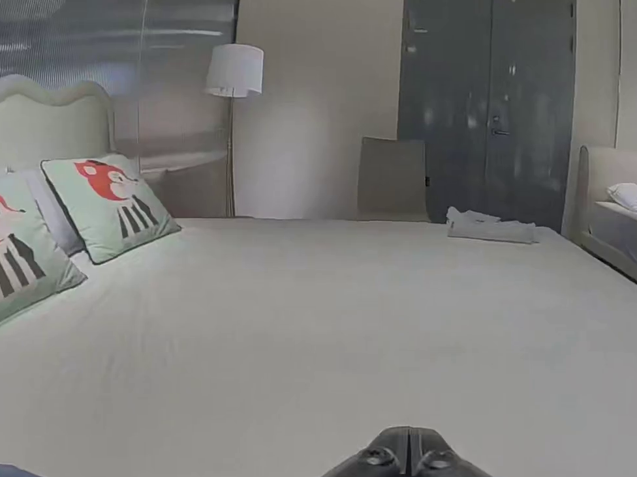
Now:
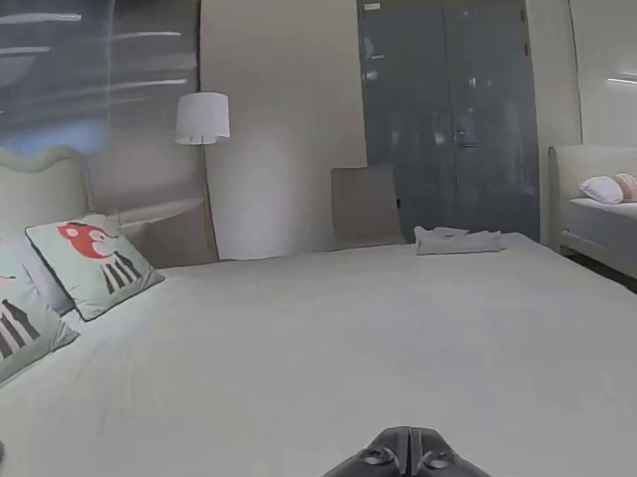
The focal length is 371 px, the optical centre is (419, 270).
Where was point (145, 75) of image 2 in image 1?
[181, 21]
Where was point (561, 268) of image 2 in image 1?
[594, 269]
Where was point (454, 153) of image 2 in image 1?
[486, 139]
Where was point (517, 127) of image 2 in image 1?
[553, 121]
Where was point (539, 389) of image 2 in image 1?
[583, 392]
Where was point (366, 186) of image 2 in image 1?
[396, 160]
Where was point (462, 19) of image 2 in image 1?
[511, 5]
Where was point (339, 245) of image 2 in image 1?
[362, 215]
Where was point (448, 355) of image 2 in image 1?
[487, 345]
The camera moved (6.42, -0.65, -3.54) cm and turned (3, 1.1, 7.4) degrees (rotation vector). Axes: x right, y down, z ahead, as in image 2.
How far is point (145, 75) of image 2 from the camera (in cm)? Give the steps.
Same point in image 1: (181, 21)
Lens distortion: too large to triangulate
Depth by eye ≈ 176.9 cm
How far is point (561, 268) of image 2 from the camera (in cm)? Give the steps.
Same point in image 1: (594, 269)
Lens distortion: too large to triangulate
Depth by eye ≈ 100.5 cm
